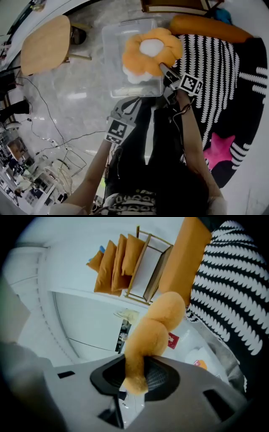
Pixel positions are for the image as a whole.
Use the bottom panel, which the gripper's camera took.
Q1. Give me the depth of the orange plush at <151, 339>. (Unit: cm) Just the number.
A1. 8.8

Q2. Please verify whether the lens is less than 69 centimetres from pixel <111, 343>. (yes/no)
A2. No.

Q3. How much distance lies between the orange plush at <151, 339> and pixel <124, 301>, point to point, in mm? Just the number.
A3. 930

